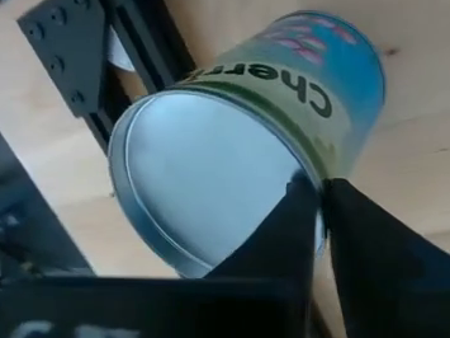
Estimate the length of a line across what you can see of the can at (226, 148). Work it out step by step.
True span ≈ 11.3 cm
Endpoints: (128, 218), (372, 47)
Span in the image = √((372 - 128)² + (218 - 47)²) = 298 px
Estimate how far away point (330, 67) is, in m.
0.136
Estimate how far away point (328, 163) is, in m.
0.110
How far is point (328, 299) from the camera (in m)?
0.244
